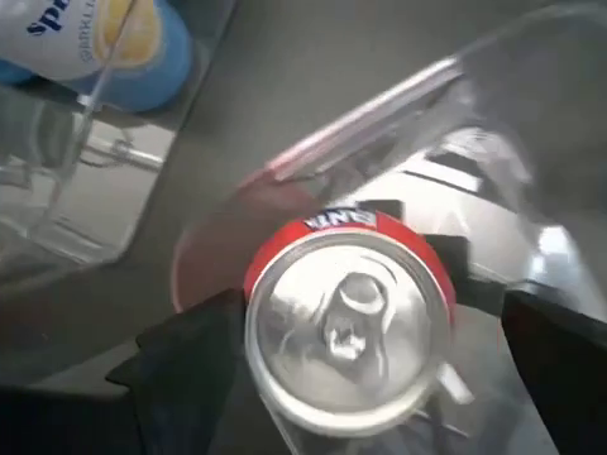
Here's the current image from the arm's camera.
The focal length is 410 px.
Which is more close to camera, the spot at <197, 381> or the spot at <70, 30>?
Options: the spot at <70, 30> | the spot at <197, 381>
the spot at <197, 381>
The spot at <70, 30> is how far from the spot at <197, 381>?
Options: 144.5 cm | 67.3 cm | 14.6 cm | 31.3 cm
14.6 cm
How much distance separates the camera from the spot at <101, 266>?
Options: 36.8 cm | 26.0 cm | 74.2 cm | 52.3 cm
26.0 cm
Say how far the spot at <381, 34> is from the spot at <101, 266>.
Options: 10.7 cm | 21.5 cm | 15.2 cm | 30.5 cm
21.5 cm
